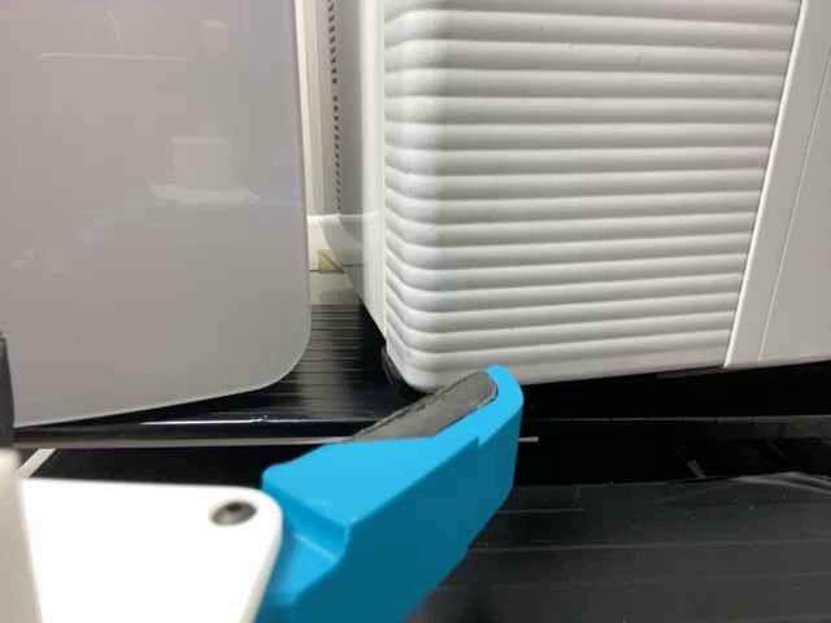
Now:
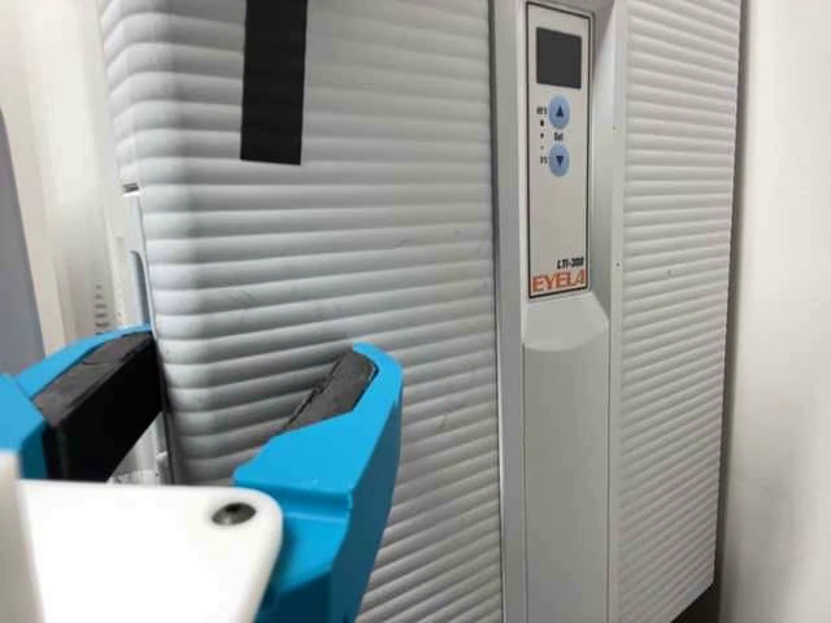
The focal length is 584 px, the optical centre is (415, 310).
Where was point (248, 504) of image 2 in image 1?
on the gripper
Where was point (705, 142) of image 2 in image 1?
out of view
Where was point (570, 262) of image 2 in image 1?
out of view
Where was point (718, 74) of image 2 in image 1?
out of view
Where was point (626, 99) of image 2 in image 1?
out of view
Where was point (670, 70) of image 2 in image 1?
out of view
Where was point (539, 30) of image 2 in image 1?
out of view
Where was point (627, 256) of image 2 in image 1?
out of view
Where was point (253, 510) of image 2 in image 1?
on the gripper
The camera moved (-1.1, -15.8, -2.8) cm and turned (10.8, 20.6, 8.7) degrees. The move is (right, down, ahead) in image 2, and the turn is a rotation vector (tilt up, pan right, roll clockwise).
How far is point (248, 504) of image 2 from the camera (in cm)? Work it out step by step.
Same point in image 1: it moves with the camera, so can't triangulate
Estimated depth ≈ 7.0 cm
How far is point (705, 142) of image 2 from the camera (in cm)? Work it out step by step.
Same point in image 1: out of view, so can't triangulate
Estimated depth ≈ 22.0 cm
